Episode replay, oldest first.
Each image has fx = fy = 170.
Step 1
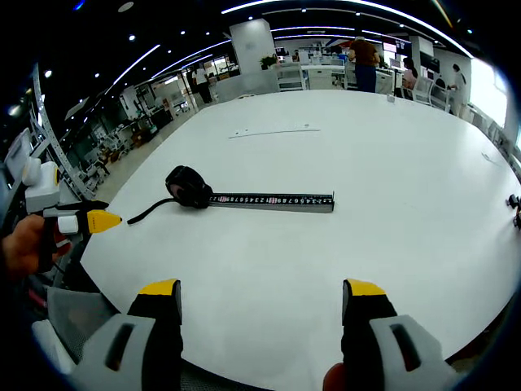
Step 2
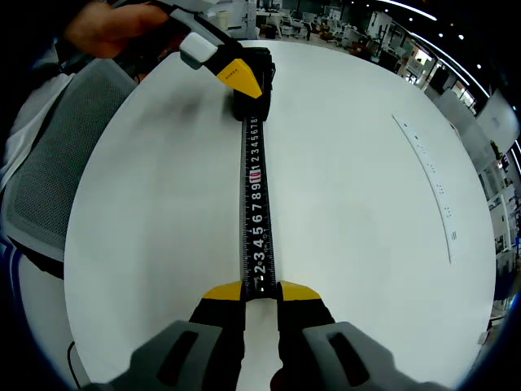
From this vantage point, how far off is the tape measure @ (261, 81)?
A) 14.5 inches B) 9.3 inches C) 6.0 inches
C
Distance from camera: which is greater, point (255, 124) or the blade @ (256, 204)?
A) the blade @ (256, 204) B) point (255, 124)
B
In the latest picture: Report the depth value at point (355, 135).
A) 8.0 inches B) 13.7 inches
A
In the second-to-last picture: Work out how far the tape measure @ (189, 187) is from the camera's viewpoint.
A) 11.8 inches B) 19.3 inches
A
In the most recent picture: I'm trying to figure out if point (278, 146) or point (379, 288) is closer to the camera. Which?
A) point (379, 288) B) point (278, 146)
A
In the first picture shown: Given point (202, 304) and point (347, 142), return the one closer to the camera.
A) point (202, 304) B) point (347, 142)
A
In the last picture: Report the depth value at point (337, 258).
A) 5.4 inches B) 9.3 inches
A
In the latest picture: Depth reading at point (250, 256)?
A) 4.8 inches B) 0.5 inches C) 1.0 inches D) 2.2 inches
A
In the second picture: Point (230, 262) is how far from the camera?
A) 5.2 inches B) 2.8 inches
A
